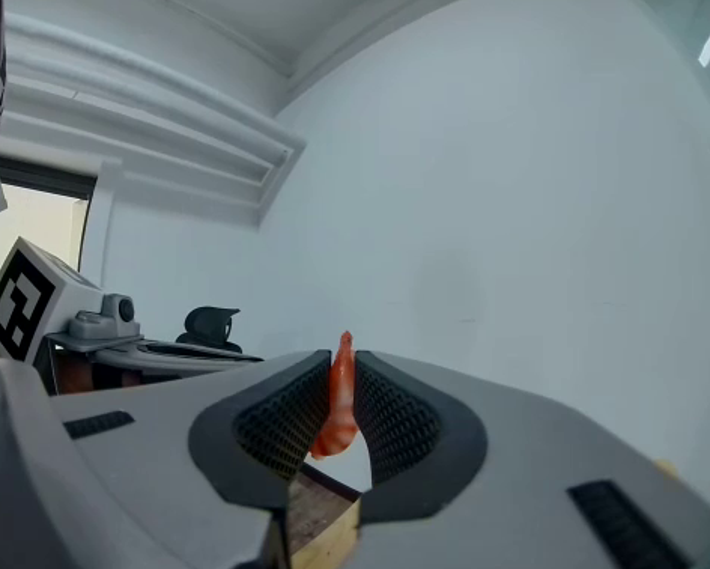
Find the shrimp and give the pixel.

[337, 408]

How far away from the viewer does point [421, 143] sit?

75 cm.

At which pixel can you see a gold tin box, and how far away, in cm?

Gold tin box not visible.

